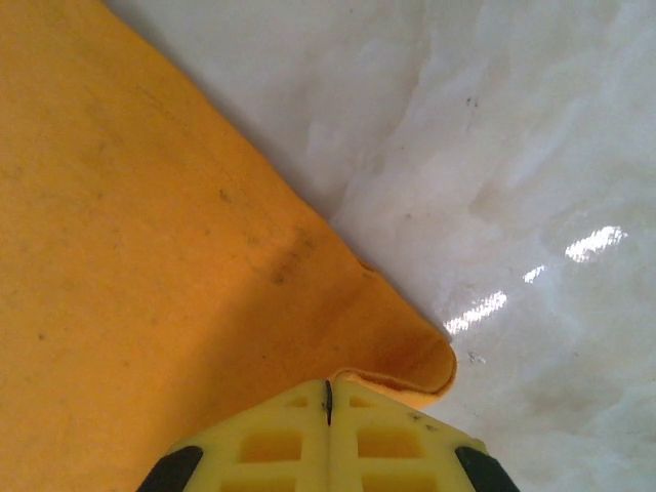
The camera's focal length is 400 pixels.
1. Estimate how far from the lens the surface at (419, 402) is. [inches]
That's 5.3 inches.
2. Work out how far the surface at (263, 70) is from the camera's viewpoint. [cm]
Its depth is about 12.4 centimeters.
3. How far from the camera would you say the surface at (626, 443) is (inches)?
Estimated at 6.0 inches.
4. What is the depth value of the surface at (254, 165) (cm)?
It's 13.3 centimeters away.
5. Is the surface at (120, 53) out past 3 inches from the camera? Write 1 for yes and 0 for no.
1
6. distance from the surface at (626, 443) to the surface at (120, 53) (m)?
Around 0.227 meters, point to point.
